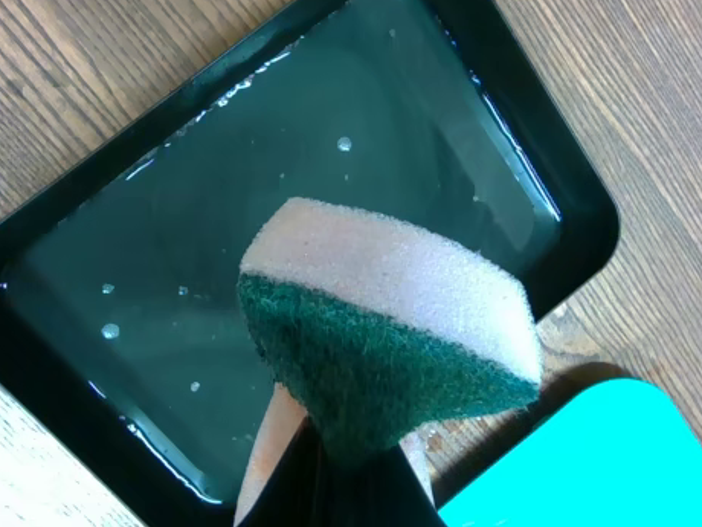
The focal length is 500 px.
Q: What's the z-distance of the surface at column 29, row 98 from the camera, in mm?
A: 227 millimeters.
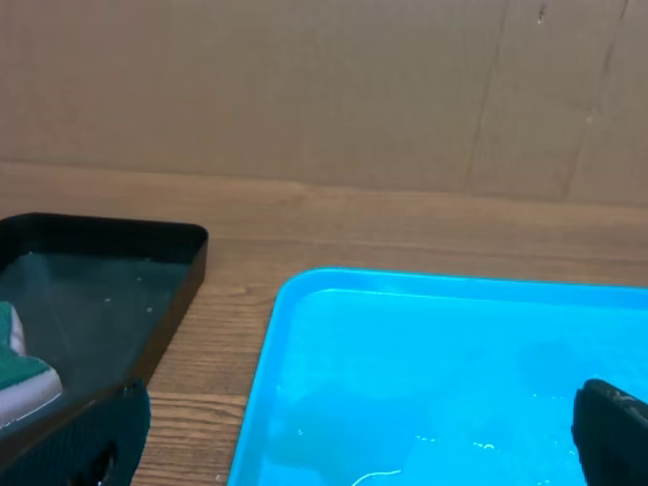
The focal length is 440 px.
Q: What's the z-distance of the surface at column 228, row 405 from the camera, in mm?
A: 294 millimeters.
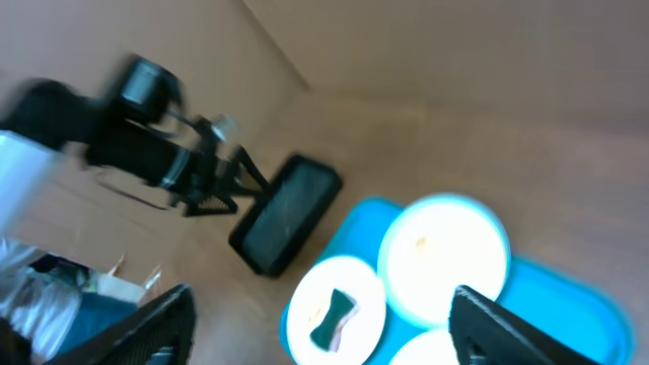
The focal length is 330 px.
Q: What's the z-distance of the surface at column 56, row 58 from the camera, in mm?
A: 740 millimeters.
